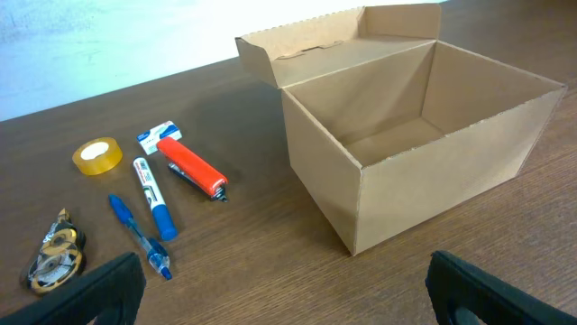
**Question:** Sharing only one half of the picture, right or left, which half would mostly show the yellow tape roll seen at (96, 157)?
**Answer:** left

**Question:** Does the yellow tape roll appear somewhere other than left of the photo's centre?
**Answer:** no

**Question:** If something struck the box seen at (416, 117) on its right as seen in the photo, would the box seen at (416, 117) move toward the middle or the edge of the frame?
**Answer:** the middle

